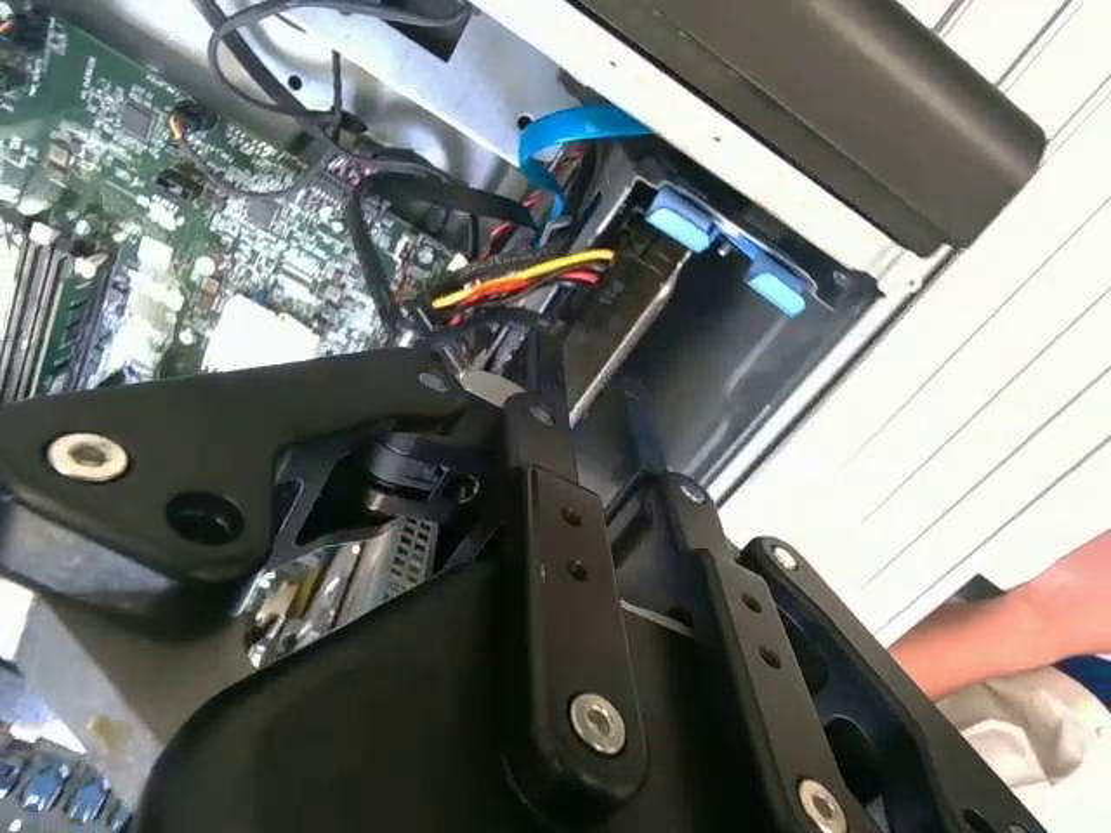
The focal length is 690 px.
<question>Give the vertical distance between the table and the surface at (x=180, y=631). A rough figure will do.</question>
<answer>Its height is 28 cm.</answer>
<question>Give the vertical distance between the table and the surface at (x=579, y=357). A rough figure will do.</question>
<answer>It's 14 cm up.</answer>
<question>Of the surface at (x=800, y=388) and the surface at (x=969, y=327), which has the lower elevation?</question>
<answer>The surface at (x=969, y=327) is lower.</answer>
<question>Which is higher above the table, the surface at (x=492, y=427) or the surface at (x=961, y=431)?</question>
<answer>The surface at (x=492, y=427) is higher.</answer>
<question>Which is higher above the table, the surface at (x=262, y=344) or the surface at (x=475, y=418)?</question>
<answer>The surface at (x=475, y=418) is higher.</answer>
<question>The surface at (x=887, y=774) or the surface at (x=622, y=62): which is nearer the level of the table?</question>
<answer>It's the surface at (x=622, y=62).</answer>
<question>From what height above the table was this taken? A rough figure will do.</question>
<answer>The camera is at 32 cm.</answer>
